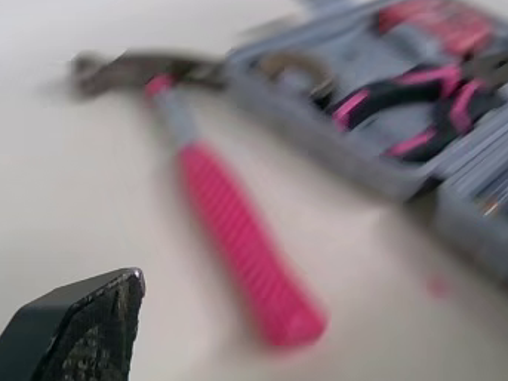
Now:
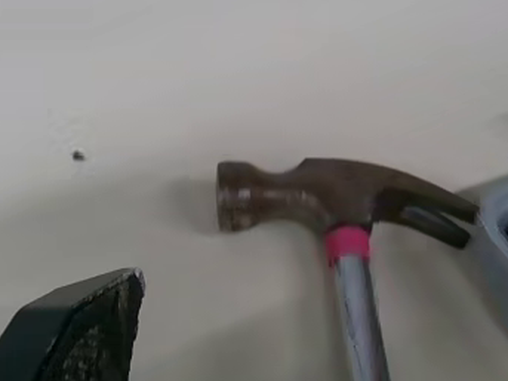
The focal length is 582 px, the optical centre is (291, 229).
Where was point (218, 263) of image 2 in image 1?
[85, 112]
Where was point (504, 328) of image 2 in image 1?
[253, 115]
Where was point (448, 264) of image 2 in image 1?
[218, 96]
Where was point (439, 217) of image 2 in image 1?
[207, 73]
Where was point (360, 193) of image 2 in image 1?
[160, 66]
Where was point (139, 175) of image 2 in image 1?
[16, 81]
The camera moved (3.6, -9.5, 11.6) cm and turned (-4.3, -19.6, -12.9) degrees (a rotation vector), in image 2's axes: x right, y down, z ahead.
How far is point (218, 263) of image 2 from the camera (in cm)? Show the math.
Match in image 1: (85, 112)
Lens distortion: small
With the camera's turn undone = (85, 112) rotated by (4.3, 19.6, 12.9) degrees = (323, 53)
Disparity in y = 53 - 263 = -210 px
Pixels from centre = 53 - 229 = -176 px
Depth = (focal length * move down - pixels from centre * move ahead) / disparity = (582 * (-9.5) - (-176) * 11.6) / (-210) = (-5529 - (-2041.6)) / (-210) = -3487.4 / (-210) = 16.6 cm
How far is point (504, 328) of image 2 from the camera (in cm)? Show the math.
Match in image 1: (253, 115)
Lens distortion: small
With the camera's turn undone = (253, 115) rotated by (4.3, 19.6, 12.9) degrees = (490, 80)
Disparity in y = 80 - 328 = -248 px
Pixels from centre = 80 - 229 = -149 px
Depth = (focal length * move down - pixels from centre * move ahead) / disparity = (582 * (-9.5) - (-149) * 11.6) / (-248) = (-5529 - (-1728.4)) / (-248) = -3800.6 / (-248) = 15.3 cm
